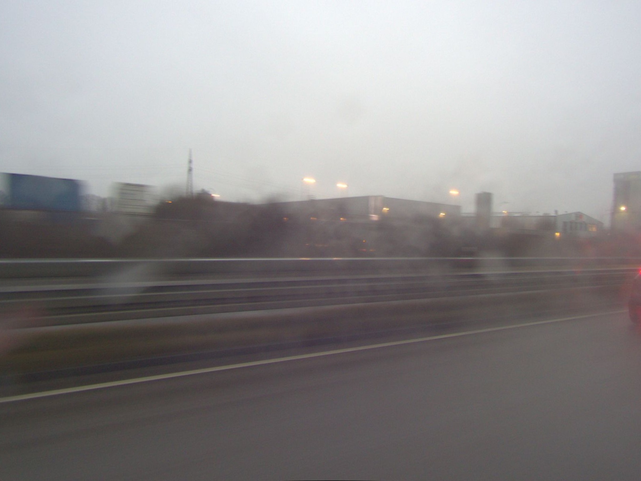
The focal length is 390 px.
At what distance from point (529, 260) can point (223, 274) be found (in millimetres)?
7252

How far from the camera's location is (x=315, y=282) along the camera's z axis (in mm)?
6473

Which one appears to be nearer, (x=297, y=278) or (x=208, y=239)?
(x=297, y=278)

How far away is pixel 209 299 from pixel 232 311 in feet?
4.35

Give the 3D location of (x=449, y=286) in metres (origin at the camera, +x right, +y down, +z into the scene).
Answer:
(2.61, 0.89, 7.87)

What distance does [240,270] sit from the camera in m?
5.98

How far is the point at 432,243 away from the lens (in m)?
26.6

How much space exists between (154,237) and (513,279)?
51.6 ft

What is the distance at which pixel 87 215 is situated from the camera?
68.4ft

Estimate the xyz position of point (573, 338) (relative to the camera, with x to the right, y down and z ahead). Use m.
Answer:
(4.19, 1.55, 6.36)

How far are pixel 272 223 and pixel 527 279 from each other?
14.6 m

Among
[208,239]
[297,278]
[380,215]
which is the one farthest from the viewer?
[380,215]

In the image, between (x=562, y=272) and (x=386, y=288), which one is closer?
(x=386, y=288)

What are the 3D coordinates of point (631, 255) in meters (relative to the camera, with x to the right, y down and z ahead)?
(5.15, 0.25, 6.34)

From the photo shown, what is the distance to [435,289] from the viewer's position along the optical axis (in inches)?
301

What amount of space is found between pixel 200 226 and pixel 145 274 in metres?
16.5

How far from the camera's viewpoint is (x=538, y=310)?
716 cm

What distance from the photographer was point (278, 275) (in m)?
6.62

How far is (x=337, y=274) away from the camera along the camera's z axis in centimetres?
725

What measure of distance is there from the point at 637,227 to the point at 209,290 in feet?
22.0

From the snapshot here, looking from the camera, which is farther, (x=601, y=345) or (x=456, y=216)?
(x=456, y=216)

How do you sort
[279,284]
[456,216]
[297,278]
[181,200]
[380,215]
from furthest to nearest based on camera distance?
[181,200], [456,216], [380,215], [297,278], [279,284]

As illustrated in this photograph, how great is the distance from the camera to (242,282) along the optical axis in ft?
20.3
